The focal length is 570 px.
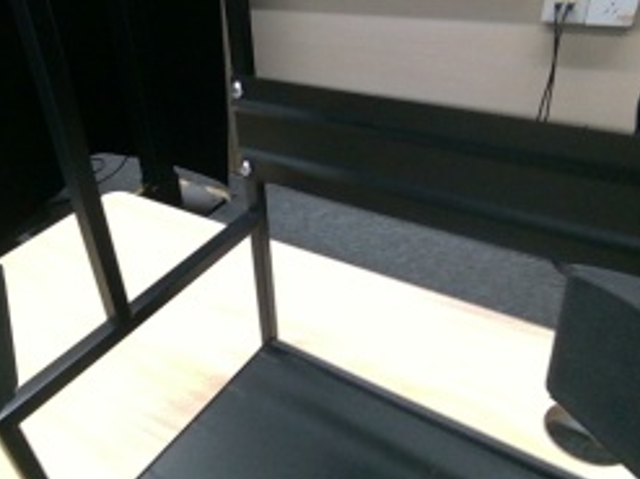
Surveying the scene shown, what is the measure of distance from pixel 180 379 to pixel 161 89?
0.844m

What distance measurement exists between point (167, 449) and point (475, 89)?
1264 millimetres

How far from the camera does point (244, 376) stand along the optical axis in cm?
37.2

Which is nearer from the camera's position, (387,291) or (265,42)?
(387,291)

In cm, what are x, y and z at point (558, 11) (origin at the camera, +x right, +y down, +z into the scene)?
(46.9, -45.7, 122.2)

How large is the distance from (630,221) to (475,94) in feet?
4.130

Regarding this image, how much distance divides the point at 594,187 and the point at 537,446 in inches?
7.26

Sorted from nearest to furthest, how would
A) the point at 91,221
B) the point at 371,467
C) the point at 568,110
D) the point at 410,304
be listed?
the point at 91,221, the point at 371,467, the point at 410,304, the point at 568,110

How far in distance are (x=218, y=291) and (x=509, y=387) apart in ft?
0.742

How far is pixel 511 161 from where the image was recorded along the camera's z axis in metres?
0.232

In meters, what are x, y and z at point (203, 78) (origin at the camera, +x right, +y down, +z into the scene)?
(-0.225, -0.309, 1.065)

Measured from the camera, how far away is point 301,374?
0.375 m

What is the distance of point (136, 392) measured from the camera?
1.207ft

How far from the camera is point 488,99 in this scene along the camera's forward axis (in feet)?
4.605

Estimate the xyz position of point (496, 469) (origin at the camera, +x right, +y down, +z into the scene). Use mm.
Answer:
(93, 124, 319)

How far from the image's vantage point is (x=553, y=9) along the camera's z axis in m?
1.223

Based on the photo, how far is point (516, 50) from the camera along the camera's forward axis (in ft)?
4.317

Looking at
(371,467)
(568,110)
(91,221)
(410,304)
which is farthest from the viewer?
(568,110)

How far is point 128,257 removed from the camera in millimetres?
507

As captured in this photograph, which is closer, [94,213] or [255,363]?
[94,213]

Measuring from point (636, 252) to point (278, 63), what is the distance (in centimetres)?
151.4

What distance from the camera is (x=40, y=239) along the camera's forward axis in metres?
0.535
